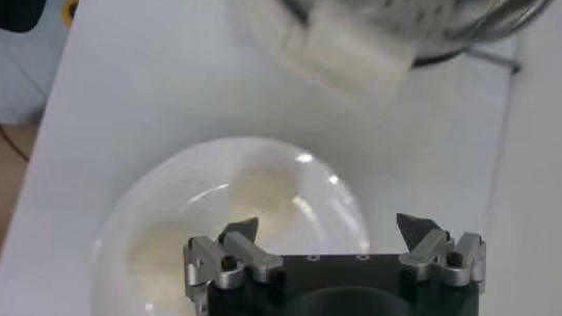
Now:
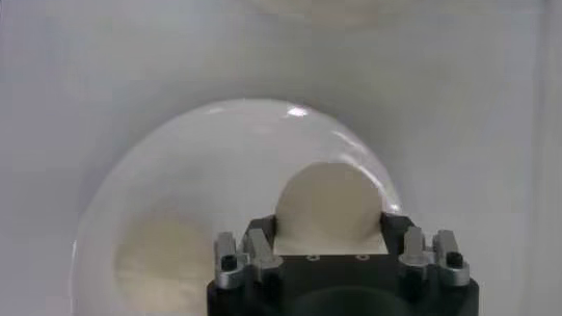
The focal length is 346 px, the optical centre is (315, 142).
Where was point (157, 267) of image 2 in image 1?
[163, 265]
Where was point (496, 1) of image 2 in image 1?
[470, 79]
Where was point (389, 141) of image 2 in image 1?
[367, 184]
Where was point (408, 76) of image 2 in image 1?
[391, 132]
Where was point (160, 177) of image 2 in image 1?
[178, 191]
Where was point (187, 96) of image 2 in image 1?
[209, 126]
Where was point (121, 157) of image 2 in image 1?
[147, 170]
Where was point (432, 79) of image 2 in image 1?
[410, 137]
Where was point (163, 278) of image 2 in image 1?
[166, 274]
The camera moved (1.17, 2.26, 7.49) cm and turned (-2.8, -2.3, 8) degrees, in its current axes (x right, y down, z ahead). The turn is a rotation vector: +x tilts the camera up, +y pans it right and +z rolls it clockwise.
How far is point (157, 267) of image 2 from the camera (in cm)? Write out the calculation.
In image 1: (163, 265)
Lens distortion: small
Corrected for the turn = (163, 265) rotated by (2.8, 2.3, -8) degrees = (198, 263)
Shift in x = 198 - 157 = 41 px
Pixels from centre = 198 - 315 = -117 px
Depth = (focal length * move right - pixels from centre * move ahead) / shift = (346 * 1.17 - (-117) * 7.49) / 41 = (404.82 - (-876.33)) / 41 = 1281.15 / 41 = 31.2 cm
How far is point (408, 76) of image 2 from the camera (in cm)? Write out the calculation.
In image 1: (391, 132)
Lens distortion: small
Corrected for the turn = (391, 132) rotated by (2.8, 2.3, -8) degrees = (403, 103)
Shift in y = 103 - 76 = 27 px
Pixels from centre = 103 - 142 = -39 px
Depth = (focal length * move down - pixels from centre * move ahead) / shift = (346 * 2.26 - (-39) * 7.49) / 27 = (781.96 - (-292.11)) / 27 = 1074.07 / 27 = 39.8 cm
